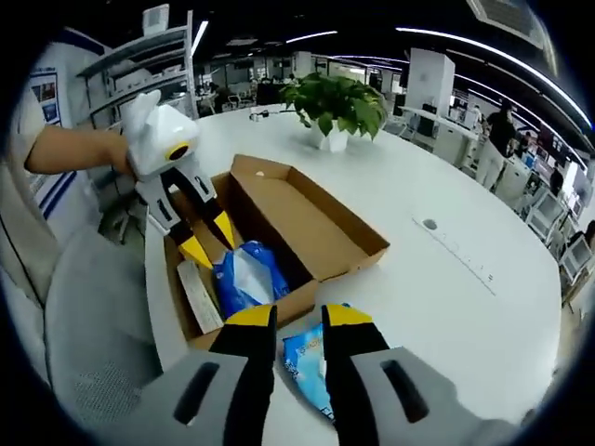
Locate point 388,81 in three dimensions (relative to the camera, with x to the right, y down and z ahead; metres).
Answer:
(2.732, -4.217, 4.406)

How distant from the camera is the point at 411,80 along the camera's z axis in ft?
11.729

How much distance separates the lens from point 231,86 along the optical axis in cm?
462.6

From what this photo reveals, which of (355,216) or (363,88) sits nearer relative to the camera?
(355,216)

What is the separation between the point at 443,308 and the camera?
241mm

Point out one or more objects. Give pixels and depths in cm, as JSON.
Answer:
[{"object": "shoe box", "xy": [279, 242], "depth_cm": 25.4}, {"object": "blue soft pack", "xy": [244, 276], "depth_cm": 23.6}, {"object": "green plant", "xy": [337, 104], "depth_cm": 52.8}]

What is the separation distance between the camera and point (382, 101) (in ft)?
1.774

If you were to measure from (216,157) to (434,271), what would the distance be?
0.746 meters

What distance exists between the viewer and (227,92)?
4223mm

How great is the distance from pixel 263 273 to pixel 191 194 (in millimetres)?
135

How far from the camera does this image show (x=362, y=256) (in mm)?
296

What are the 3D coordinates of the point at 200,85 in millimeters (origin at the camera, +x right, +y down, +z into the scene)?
(-3037, -4174, 4446)

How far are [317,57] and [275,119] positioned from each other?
6.063 m

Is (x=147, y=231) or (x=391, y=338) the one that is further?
(x=147, y=231)

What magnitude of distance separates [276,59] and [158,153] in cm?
689.3

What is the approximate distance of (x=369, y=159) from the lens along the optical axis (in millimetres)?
652

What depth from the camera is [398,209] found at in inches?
17.22

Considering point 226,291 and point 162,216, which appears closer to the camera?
point 162,216
